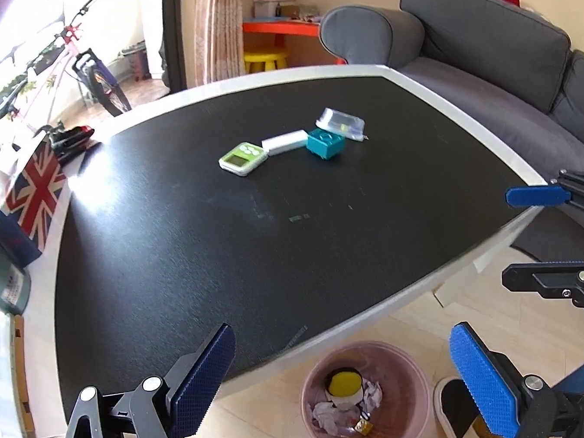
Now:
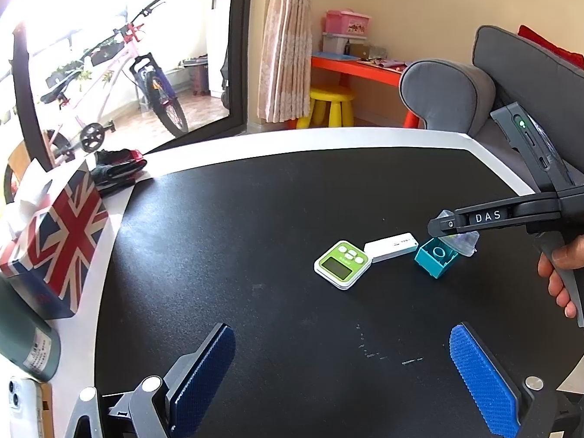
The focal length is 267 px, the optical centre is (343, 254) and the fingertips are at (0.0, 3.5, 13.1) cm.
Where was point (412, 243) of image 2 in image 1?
[304, 136]
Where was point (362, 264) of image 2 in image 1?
[258, 155]
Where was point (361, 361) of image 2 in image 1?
[253, 221]
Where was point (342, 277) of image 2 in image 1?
[240, 165]
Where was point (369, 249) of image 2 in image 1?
[265, 144]
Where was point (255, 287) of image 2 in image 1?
[173, 187]
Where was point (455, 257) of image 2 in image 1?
[341, 140]
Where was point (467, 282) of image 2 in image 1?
[359, 161]
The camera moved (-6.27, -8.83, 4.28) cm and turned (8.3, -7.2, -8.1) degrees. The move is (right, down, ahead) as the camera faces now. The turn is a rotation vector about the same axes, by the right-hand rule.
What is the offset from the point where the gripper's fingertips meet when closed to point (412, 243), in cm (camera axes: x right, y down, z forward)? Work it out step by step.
In image 1: (304, 136)
Lens distortion: too large to triangulate
Depth ≈ 27.3 cm
Right of the camera ≈ 7.2 cm
Down from the camera ≈ -1.2 cm
Offset = (right, down, depth) − fingertips = (7.2, -1.2, 27.3) − (0.0, 3.5, 13.1) = (7.2, -4.7, 14.2) cm
Between the fingers? no
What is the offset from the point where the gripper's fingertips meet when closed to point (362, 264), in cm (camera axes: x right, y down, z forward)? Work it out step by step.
In image 1: (258, 155)
Lens distortion: too large to triangulate
Depth ≈ 25.0 cm
Right of the camera = (x − centre x) × depth / focal length = (362 − 343) × 25.0 / 267 = 1.8 cm
Down from the camera = (y − centre y) × depth / focal length = (264 − 254) × 25.0 / 267 = 0.9 cm
Offset = (right, down, depth) − fingertips = (1.8, 0.9, 25.0) − (0.0, 3.5, 13.1) = (1.8, -2.6, 11.9) cm
Between the fingers? no
